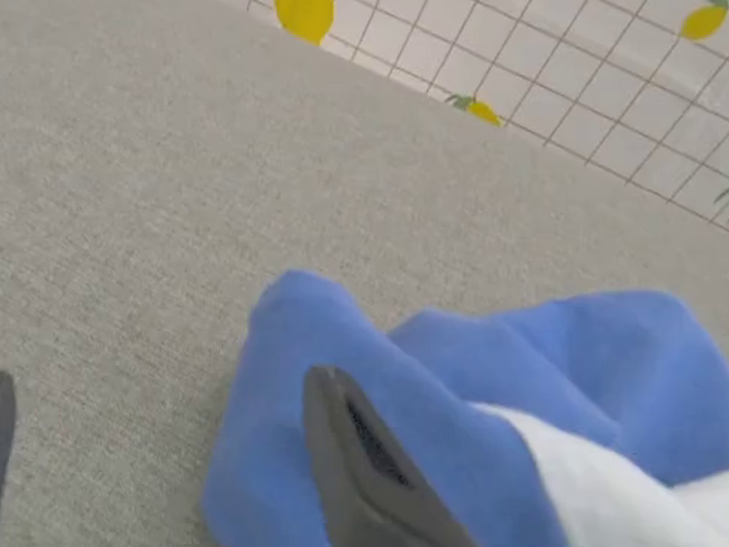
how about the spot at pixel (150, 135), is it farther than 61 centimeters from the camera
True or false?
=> False.
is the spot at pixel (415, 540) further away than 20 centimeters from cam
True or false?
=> False.
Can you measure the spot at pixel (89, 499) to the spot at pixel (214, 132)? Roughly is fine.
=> 19 centimeters
